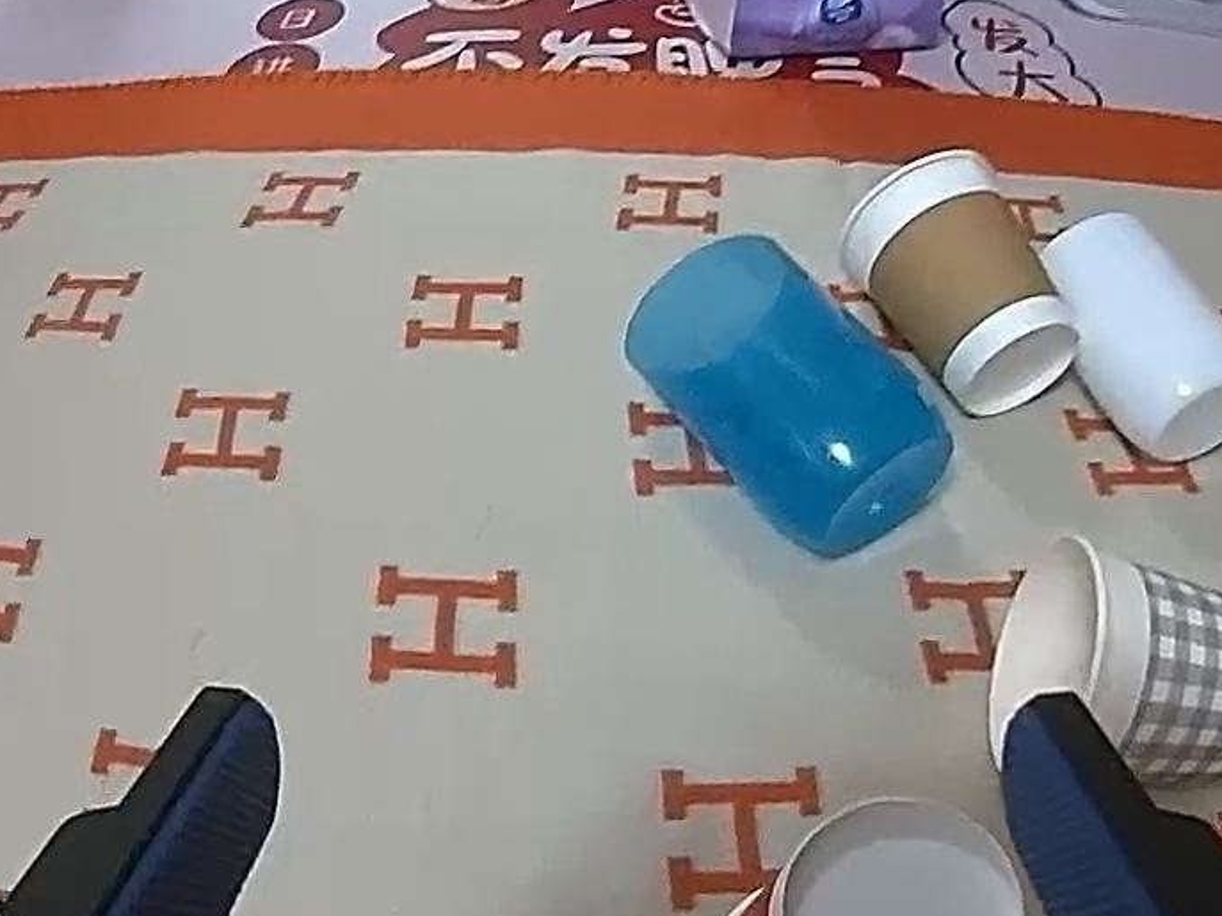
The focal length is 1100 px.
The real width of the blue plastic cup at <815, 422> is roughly 0.067 m.
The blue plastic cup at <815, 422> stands 0.062 m high.
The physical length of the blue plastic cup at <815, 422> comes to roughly 0.117 m.
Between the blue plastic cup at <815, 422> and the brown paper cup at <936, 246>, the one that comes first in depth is the blue plastic cup.
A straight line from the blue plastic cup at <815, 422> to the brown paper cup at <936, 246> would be 0.102 m long.
